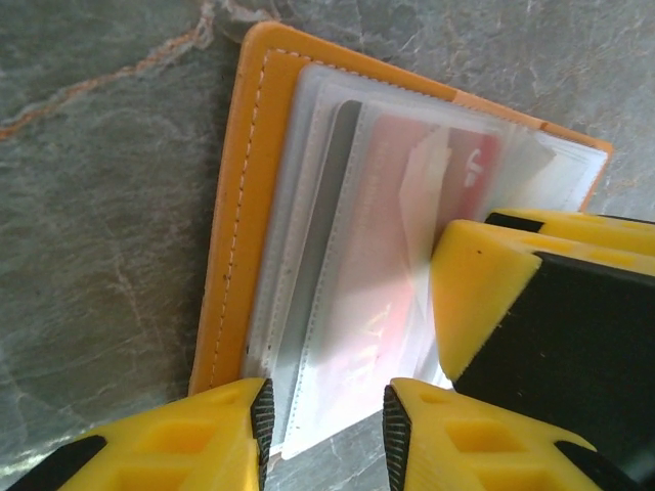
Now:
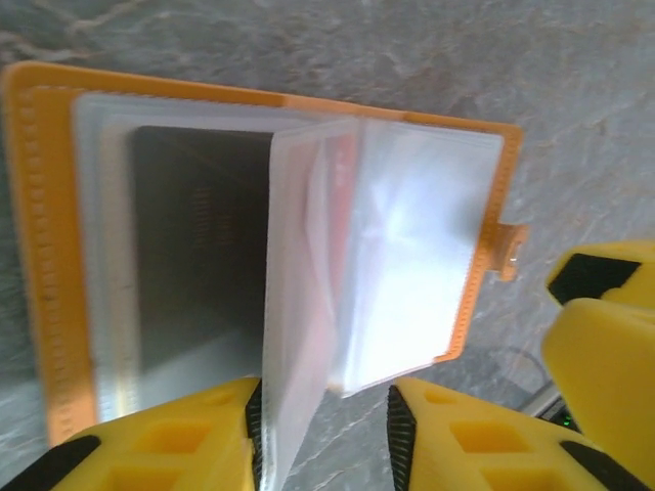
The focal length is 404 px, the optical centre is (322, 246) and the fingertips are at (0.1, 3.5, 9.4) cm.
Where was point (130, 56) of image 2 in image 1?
[315, 29]
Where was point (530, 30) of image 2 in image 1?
[650, 63]
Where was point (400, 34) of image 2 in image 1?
[547, 48]
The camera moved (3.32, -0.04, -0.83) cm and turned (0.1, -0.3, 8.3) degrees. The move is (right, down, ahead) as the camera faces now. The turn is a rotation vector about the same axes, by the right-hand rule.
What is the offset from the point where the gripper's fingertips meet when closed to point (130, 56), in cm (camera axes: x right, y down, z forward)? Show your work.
Match in image 1: (315, 29)
Lens distortion: small
Corrected for the turn = (315, 29) rotated by (-0.1, 0.3, -8.3) degrees = (286, 33)
Disparity in x = 286 - 130 = 156 px
Pixels from centre = 286 - 322 = -36 px
Depth = (focal length * move right - pixels from centre * move ahead) / disparity = (404 * 3.32 - (-36) * (-0.83)) / 156 = (1341.28 - 29.88) / 156 = 1311.4 / 156 = 8.4 cm
Right of the camera = (x - centre x) * depth / focal length = (130 - 322) * 8.4 / 404 = -4.0 cm
Down from the camera = (y - centre y) * depth / focal length = (56 - 246) * 8.4 / 404 = -4.0 cm
From the fingertips = (right, down, depth) - fingertips = (-4.0, -4.0, 8.4) - (0.1, 3.5, 9.4) = (-4.1, -7.5, -1.0) cm
Would the fingertips close on that exact spot? no
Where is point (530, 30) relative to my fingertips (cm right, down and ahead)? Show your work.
Match in image 1: (650, 63)
Lens distortion: small
Corrected for the turn = (650, 63) rotated by (-0.1, 0.3, -8.3) degrees = (623, 17)
Disparity in x = 623 - 530 = 93 px
Pixels from centre = 623 - 322 = 301 px
Depth = (focal length * move right - pixels from centre * move ahead) / disparity = (404 * 3.32 - 301 * (-0.83)) / 93 = (1341.28 - (-249.83)) / 93 = 1591.11 / 93 = 17.1 cm
Right of the camera ≈ 8.9 cm
Down from the camera ≈ -9.3 cm
From the fingertips = (right, down, depth) - fingertips = (8.9, -9.3, 17.1) - (0.1, 3.5, 9.4) = (8.8, -12.8, 7.7) cm
Would the fingertips close on that exact spot? no
